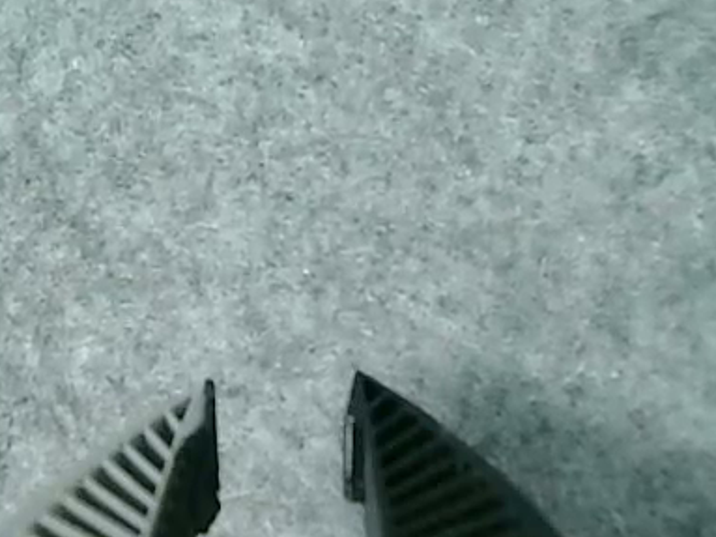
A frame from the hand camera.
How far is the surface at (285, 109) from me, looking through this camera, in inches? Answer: around 6.5 inches
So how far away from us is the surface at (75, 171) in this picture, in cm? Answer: around 17.0 centimeters
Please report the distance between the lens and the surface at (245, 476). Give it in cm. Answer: around 15.1 centimeters
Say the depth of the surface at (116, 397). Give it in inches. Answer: around 6.2 inches
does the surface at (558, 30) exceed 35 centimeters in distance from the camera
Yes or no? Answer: no
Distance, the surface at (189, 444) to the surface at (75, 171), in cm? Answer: around 8.3 centimeters
